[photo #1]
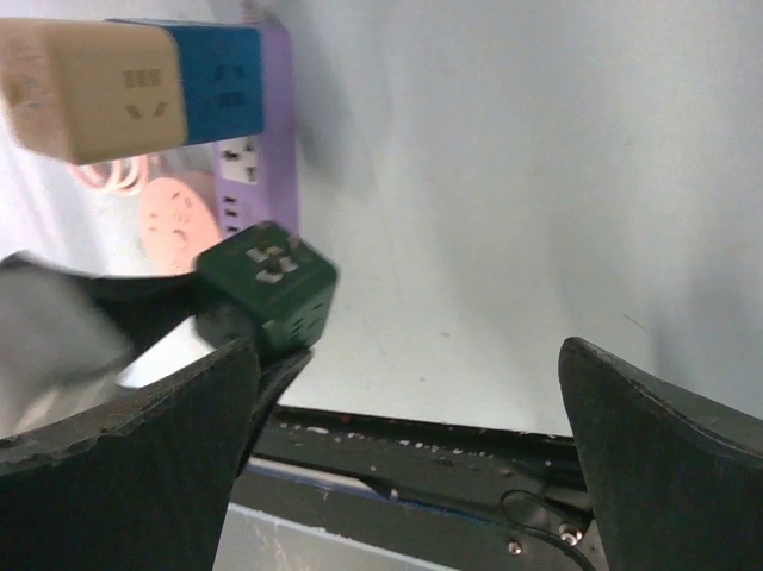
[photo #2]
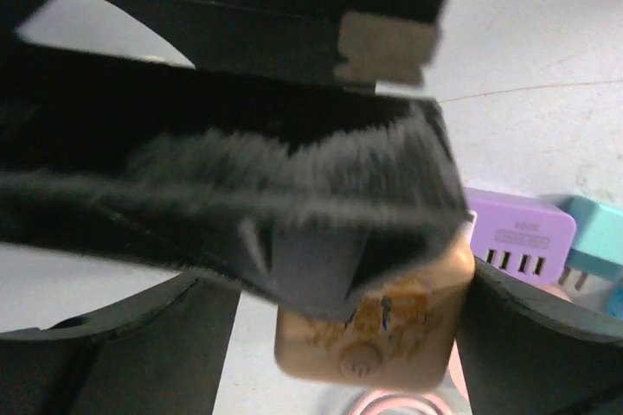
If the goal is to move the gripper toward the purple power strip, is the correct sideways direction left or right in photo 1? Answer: Left.
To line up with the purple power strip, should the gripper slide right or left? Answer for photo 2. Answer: Right.
